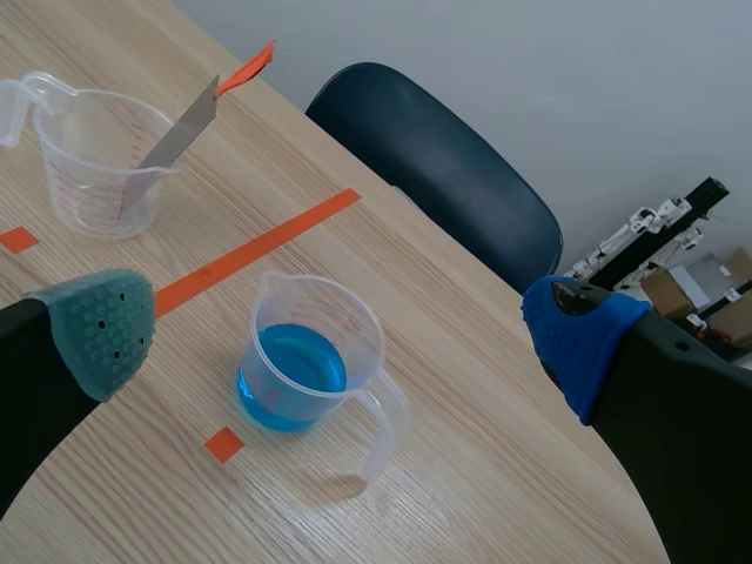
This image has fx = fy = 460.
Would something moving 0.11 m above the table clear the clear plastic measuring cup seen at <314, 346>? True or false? True
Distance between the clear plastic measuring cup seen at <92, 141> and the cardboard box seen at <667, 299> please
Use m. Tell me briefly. Approximately 2.149 m.
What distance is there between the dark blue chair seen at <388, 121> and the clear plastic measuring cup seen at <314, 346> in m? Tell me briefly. That's roughly 0.432 m.
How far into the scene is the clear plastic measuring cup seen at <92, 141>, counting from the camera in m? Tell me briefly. Somewhere near 0.364 m.
